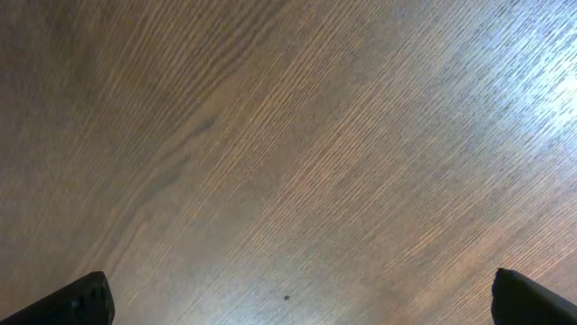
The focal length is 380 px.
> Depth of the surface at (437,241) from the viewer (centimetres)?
29.7 cm
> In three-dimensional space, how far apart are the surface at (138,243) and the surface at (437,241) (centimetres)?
24.1 cm
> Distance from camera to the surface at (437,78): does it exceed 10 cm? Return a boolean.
true
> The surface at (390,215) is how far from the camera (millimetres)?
289 mm
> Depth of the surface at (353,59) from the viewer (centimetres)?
24.1 cm
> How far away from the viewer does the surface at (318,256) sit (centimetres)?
30.9 cm
